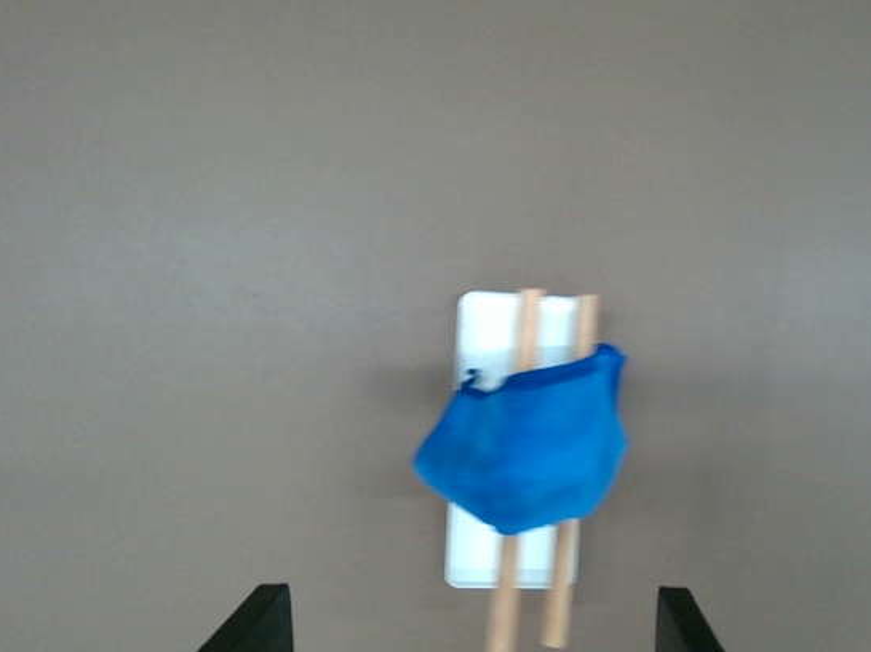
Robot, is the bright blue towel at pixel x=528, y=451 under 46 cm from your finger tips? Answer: Yep
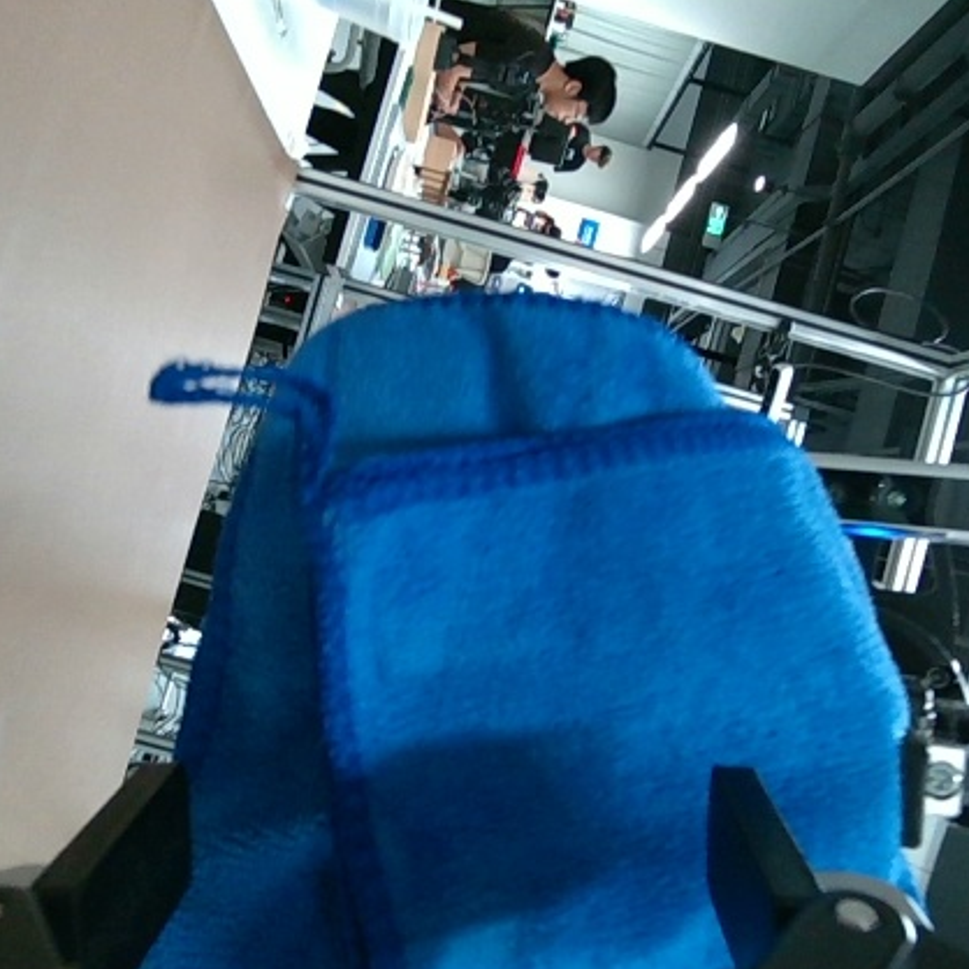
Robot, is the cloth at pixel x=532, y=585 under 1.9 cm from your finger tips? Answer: Nope
